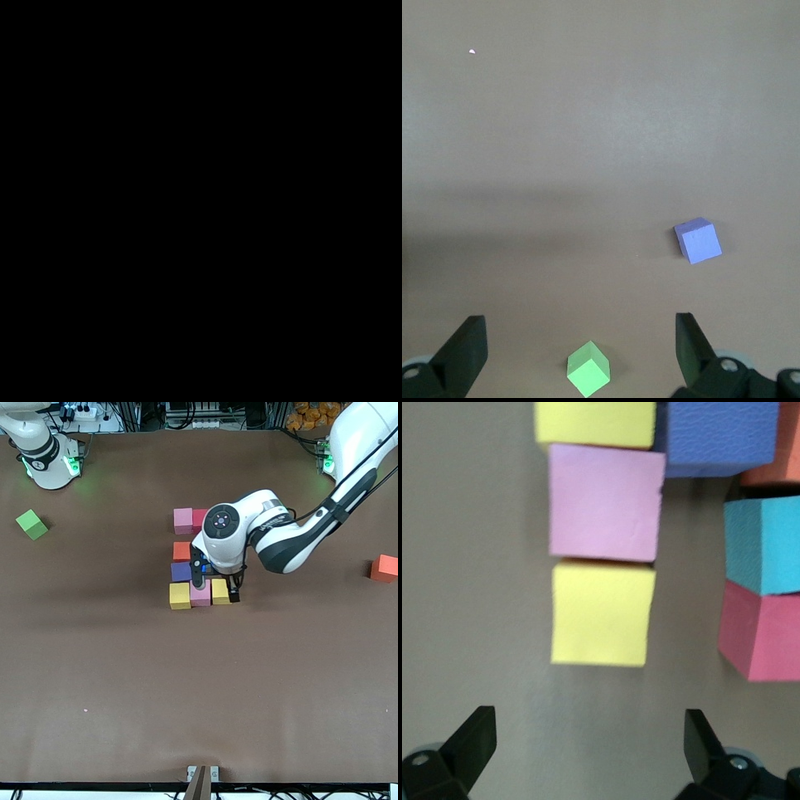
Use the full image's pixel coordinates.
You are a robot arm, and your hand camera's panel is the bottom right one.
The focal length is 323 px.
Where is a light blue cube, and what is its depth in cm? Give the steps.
Location: (791, 539)
Endpoints: (790, 496), (799, 590)
Size in the image = √((799 − 790)² + (590 − 496)²) = 94 px
Physical size ≈ 5.8 cm
Distance = focal length × physical size / size in the image = 323 × 5.8 / 94 = 19.9 cm
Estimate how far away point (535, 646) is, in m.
0.27
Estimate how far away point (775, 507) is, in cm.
18.8
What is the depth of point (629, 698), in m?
0.28
